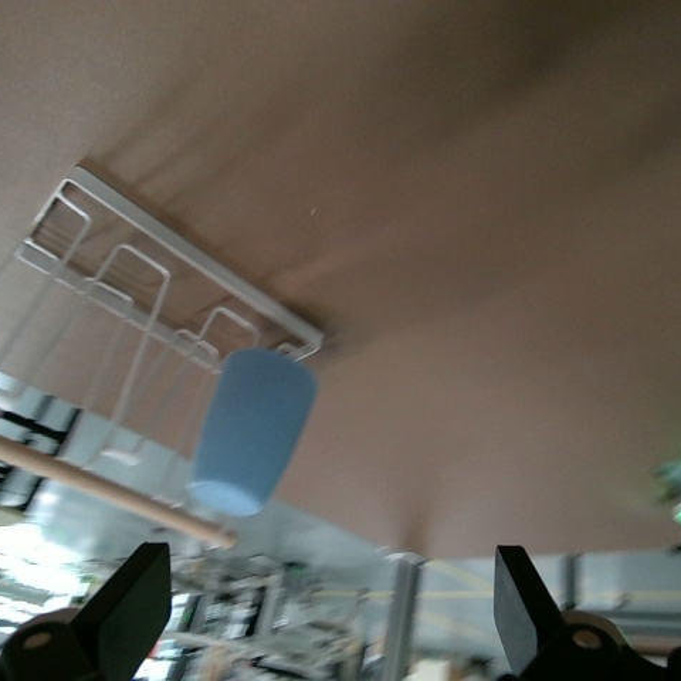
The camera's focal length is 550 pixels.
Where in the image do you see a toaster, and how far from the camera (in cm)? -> Not found
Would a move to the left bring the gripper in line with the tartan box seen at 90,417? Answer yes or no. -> No tartan box in view
does the gripper need to shift left to line up with the light-blue cup seen at 253,430
Answer yes or no. -> Yes
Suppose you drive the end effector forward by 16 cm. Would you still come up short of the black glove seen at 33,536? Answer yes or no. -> Not in the image
